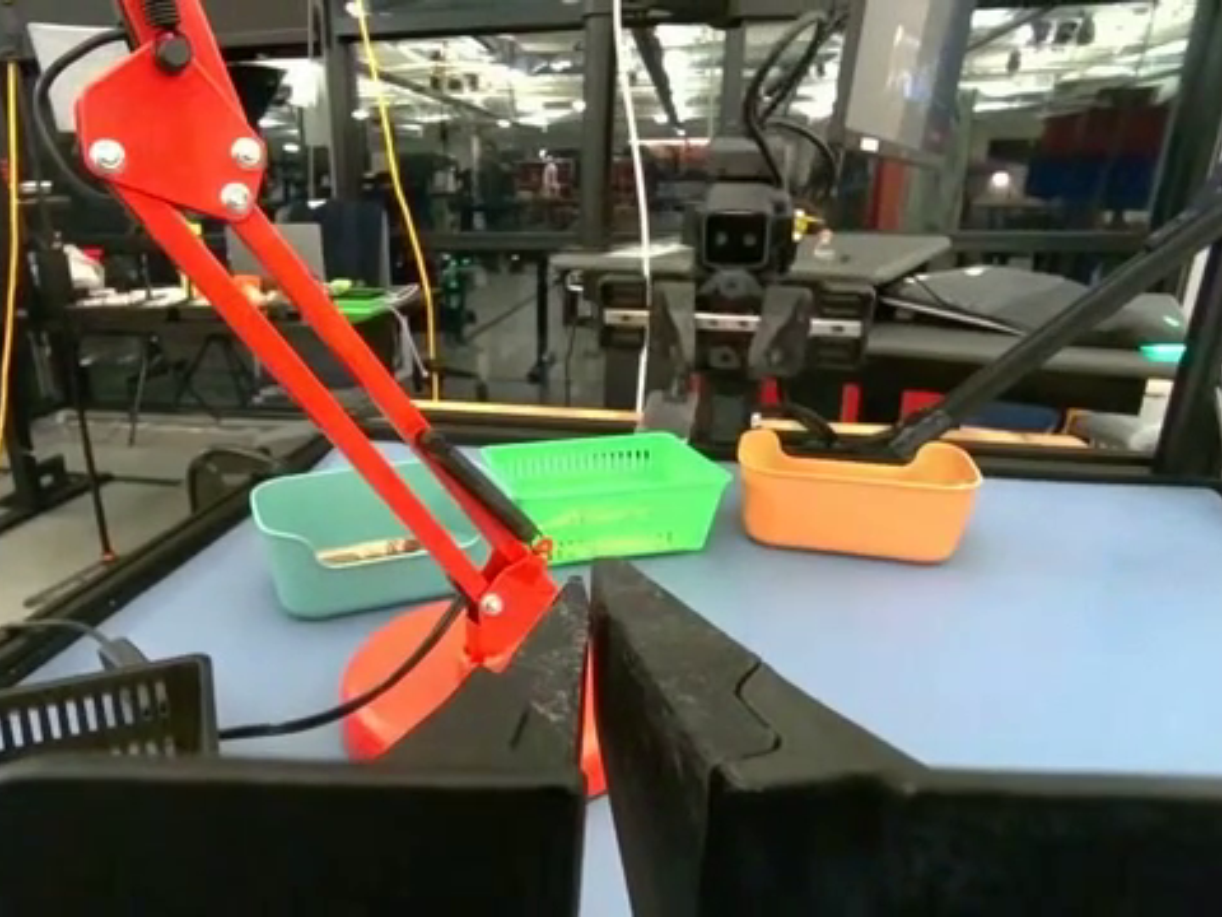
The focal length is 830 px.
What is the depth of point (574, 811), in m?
0.035
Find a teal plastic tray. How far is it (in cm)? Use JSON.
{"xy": [319, 510], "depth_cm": 55.6}
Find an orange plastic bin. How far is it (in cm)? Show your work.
Location: (851, 508)
Opposite edges: (743, 487), (971, 506)
Apparent size = √((971 - 743)² + (506 - 487)²) = 229 px
True size ≈ 14.0 cm
Distance from the camera = focal length · true size / apparent size = 830 · 14.0 / 229 = 50.7 cm
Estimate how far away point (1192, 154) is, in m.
2.691
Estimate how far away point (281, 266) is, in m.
0.269
